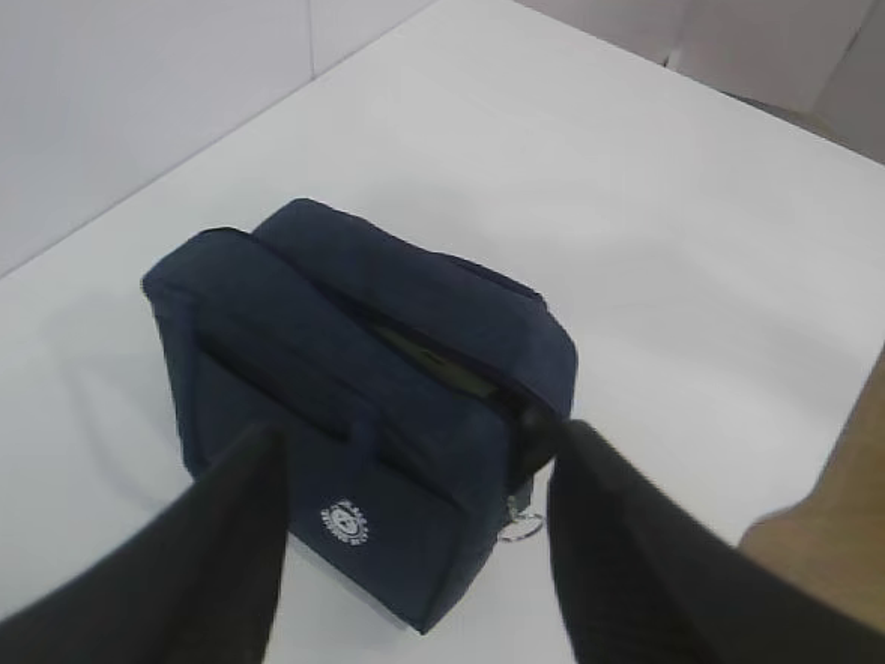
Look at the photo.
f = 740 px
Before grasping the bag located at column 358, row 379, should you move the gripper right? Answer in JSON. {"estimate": false}
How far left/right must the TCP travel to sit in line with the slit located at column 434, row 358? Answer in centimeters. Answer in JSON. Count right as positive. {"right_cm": 1.2}
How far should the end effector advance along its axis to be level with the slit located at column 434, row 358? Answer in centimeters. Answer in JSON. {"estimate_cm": 23.2}
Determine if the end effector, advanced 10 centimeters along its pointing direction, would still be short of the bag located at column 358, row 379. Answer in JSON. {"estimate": true}
